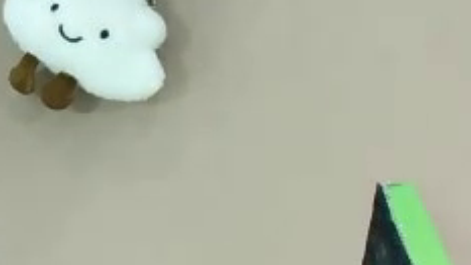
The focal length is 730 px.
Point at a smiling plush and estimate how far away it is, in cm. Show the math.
Location: (87, 25)
Opposite edges: (13, 36), (162, 21)
Apparent span = sqrt((162 - 13)**2 + (36 - 21)**2) = 150 px
Physical span ~ 8.6 cm
Depth = focal length * physical span / apparent span = 730 * 8.6 / 150 = 41.9 cm
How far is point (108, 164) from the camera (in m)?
0.417
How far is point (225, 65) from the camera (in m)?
0.424
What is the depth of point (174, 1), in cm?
44.1
